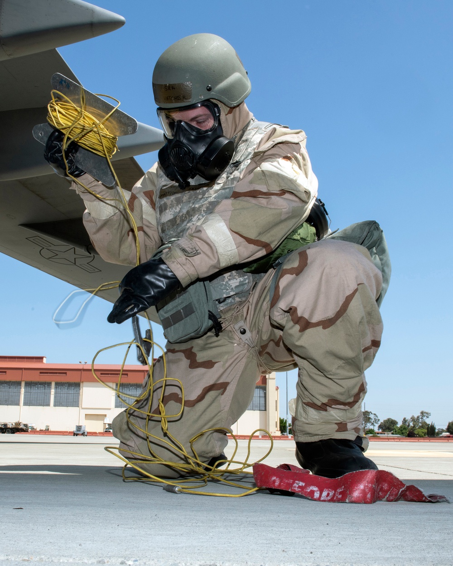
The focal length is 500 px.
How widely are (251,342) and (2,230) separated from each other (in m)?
3.66

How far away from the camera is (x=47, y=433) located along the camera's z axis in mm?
25625

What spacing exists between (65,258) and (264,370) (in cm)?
347

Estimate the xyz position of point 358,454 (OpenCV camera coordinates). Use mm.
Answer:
(390, 508, 1489)

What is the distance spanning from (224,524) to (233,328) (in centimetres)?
132

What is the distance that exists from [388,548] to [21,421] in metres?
33.2

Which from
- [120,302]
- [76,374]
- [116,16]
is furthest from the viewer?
[76,374]

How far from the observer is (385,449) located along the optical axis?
881 centimetres

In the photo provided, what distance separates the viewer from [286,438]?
845 inches

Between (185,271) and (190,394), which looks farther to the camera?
(190,394)

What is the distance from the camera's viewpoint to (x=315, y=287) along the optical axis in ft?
5.49

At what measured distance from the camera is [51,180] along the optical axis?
4141 millimetres

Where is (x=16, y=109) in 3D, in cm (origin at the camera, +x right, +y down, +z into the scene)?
(-142, -117, 339)

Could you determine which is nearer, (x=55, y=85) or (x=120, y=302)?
(x=120, y=302)

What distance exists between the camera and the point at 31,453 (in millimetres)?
4660

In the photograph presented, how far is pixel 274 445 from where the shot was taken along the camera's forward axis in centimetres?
1003

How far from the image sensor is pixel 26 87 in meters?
3.16

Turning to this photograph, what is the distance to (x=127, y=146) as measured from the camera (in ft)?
11.3

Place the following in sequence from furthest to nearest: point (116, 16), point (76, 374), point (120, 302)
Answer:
point (76, 374) → point (116, 16) → point (120, 302)

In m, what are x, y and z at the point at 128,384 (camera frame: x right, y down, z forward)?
(-5.49, 5.72, 28.27)

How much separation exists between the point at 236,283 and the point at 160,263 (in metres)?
0.52

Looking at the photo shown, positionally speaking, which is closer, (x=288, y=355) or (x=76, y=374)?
(x=288, y=355)

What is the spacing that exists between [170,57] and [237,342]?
3.99 feet
